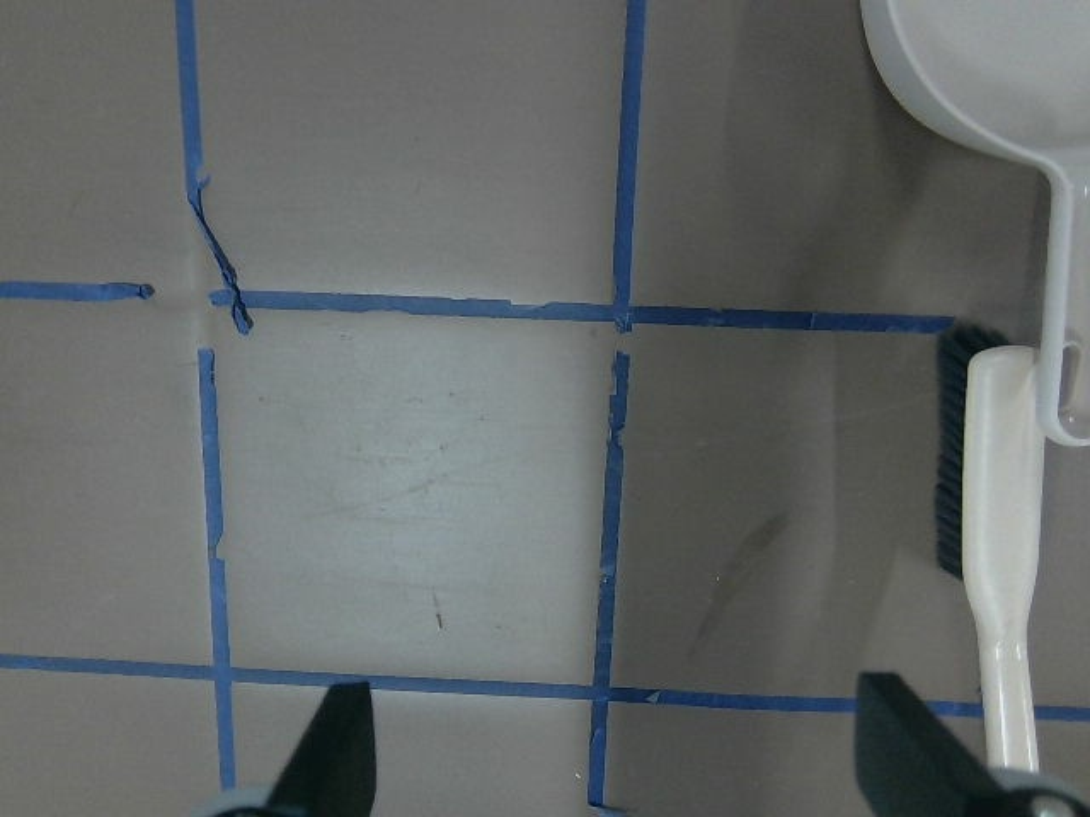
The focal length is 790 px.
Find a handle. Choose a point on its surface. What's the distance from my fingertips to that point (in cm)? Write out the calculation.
Where the fingertips would meet: at (610, 694), depth ≈ 16.0 cm
Handle: at (1005, 441), depth ≈ 39.9 cm
Forward = object depth − fingertip depth = 39.9 − 16.0 = 23.9 cm
Right of the fingertips ≈ 21.9 cm
Down from the fingertips ≈ -4.2 cm
Distance = √(forward² + right² + down²) = √(23.9² + 21.9² + (-4.2)²) = 32.7 cm
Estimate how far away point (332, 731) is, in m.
0.125
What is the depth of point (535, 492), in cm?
47.0
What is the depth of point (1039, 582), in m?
0.473
